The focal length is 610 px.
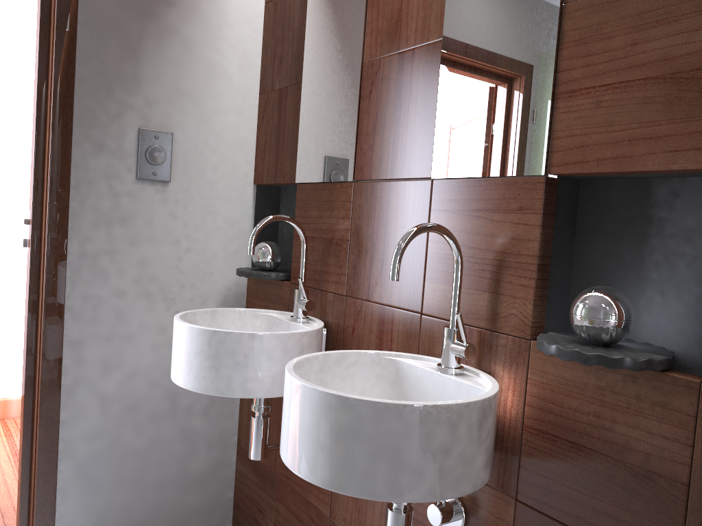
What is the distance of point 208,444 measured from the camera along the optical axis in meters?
2.18

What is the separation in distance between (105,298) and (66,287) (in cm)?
12

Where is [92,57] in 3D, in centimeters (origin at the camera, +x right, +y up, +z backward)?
(-78, 62, -184)

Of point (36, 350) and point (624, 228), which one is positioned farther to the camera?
point (36, 350)

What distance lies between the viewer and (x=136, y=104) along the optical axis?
1.93 meters

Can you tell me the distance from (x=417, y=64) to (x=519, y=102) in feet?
1.16

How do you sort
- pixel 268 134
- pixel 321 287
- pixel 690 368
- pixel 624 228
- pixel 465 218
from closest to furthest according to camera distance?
pixel 690 368 < pixel 624 228 < pixel 465 218 < pixel 321 287 < pixel 268 134

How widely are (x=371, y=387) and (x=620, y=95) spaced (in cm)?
79

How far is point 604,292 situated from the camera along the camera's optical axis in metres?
1.02

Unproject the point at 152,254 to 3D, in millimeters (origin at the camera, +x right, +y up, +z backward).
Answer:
(-653, 28, -2001)

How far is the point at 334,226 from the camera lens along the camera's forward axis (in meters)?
1.75

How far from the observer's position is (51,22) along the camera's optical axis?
181 centimetres

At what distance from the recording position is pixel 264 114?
213 centimetres

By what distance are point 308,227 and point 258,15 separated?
83 cm

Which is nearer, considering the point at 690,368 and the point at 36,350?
the point at 690,368

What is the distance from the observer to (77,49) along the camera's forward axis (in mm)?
1818

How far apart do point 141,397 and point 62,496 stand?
14.6 inches

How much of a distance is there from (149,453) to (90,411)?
259 millimetres

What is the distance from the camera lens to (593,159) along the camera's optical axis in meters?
1.08

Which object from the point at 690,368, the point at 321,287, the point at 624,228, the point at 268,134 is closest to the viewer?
the point at 690,368

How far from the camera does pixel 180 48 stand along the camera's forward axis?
1993mm

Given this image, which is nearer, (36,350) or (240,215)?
(36,350)

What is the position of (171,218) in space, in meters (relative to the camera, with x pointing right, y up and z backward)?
(-0.60, 0.15, -2.02)
